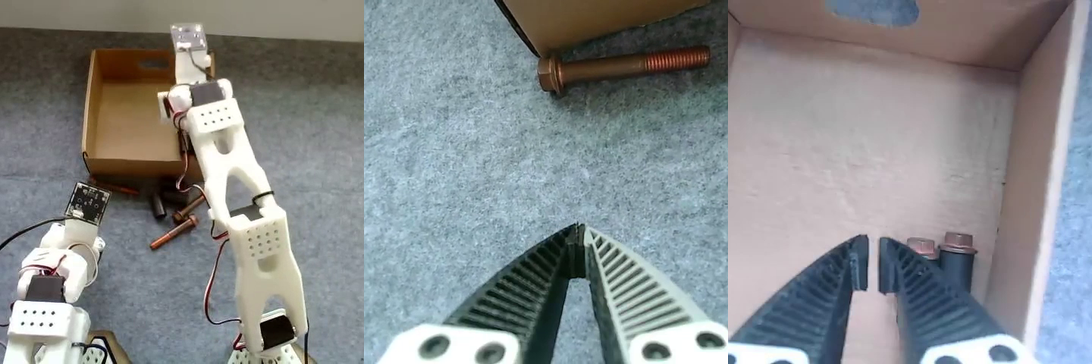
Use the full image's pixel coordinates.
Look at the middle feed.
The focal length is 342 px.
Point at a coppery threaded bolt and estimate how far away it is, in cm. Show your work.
Location: (620, 67)
Opposite edges: (538, 77), (706, 65)
Span in pixels = √((706 − 538)² + (77 − 65)²) = 168 px
True span ≈ 6.8 cm
Depth = focal length × true span / span in pixels = 342 × 6.8 / 168 = 13.8 cm
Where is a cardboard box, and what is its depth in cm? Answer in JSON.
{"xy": [597, 14], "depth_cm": 13.5}
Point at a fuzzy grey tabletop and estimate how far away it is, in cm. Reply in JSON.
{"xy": [444, 152], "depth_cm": 15.5}
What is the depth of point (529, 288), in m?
0.096
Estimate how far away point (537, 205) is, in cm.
14.3
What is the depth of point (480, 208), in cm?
14.7
